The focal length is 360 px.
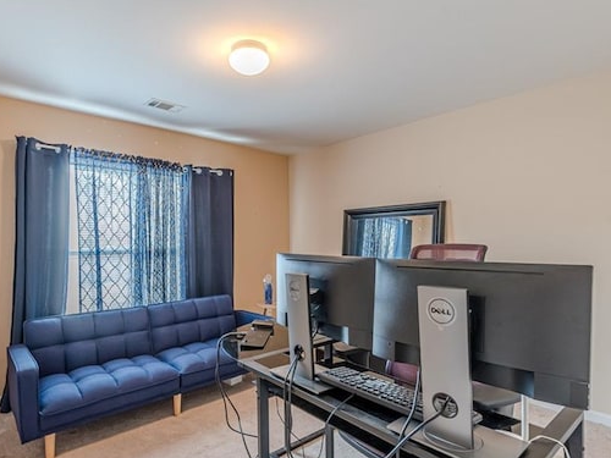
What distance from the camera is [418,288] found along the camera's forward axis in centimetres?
104

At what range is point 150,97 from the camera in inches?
113

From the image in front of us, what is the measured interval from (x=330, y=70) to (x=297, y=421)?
2506 mm

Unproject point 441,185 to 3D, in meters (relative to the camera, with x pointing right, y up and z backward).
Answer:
(1.26, 0.41, -3.53)

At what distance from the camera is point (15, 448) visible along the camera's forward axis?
2116 mm

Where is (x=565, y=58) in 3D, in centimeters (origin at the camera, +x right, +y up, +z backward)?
(167, 110, -253)

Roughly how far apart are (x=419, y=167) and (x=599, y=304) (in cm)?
178

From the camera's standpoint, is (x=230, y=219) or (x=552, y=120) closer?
(x=552, y=120)

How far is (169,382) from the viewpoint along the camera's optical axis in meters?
2.56

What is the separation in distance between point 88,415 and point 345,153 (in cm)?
353

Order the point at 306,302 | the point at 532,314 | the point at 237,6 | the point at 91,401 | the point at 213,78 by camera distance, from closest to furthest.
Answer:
the point at 532,314
the point at 306,302
the point at 237,6
the point at 91,401
the point at 213,78

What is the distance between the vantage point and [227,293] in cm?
395

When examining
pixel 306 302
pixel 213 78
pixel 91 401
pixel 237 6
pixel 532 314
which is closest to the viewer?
pixel 532 314

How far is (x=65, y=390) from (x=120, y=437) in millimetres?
490

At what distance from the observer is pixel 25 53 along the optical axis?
7.03 feet

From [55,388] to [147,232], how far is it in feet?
5.05

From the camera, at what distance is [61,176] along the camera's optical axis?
289cm

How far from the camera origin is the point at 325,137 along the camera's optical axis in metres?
4.19

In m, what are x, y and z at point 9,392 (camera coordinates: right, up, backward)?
(-2.17, -1.20, -2.48)

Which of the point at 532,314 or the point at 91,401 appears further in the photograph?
the point at 91,401

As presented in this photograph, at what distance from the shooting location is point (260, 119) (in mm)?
3475

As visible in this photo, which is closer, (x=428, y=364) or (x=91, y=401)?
(x=428, y=364)

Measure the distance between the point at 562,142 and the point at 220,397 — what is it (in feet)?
10.9
